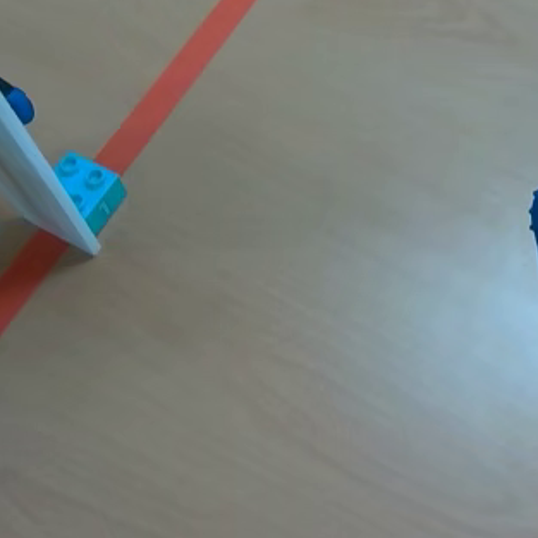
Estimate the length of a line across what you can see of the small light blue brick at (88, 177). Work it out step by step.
True size ≈ 3.6 cm
Edges: (73, 154), (111, 213)
Size in pixels = √((111 - 73)² + (213 - 154)²) = 70 px
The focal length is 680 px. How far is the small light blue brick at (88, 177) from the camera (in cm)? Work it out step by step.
Depth = focal length · true size / size in pixels = 680 · 3.6 / 70 = 35.0 cm
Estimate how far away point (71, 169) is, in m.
0.341
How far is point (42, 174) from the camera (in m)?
0.267
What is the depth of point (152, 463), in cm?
29.6
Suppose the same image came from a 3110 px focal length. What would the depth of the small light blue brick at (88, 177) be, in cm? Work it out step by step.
Depth = focal length · true size / size in pixels = 3110 · 3.6 / 70 = 159.9 cm
